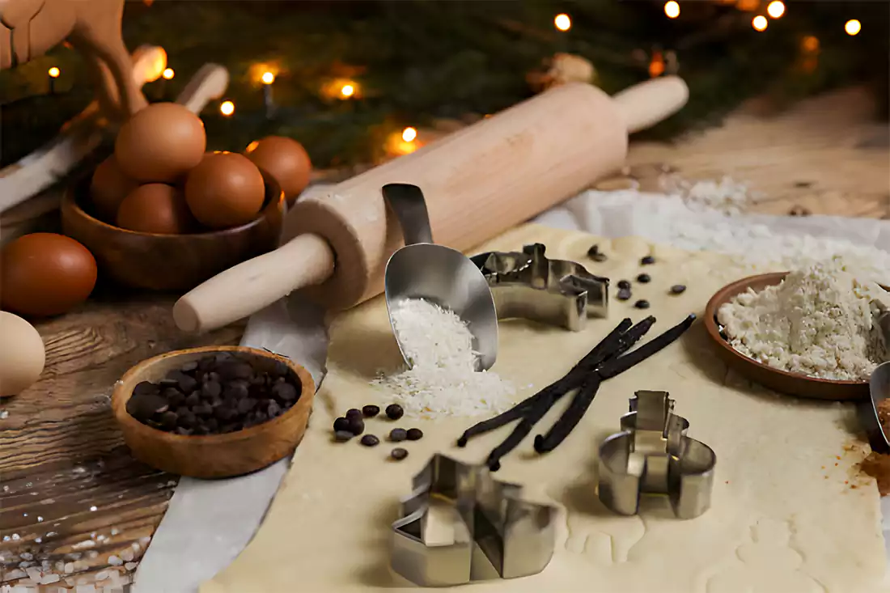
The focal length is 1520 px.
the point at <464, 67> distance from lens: 123.5 centimetres.
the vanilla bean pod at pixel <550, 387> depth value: 83.8 centimetres.
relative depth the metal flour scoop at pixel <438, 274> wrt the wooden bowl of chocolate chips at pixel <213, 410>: 12.3 centimetres.
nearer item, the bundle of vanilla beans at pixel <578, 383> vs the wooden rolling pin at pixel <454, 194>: The bundle of vanilla beans.
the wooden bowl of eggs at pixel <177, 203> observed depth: 93.7 centimetres.
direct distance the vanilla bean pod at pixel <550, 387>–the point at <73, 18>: 39.1 centimetres.
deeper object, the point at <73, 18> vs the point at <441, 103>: The point at <441, 103>.
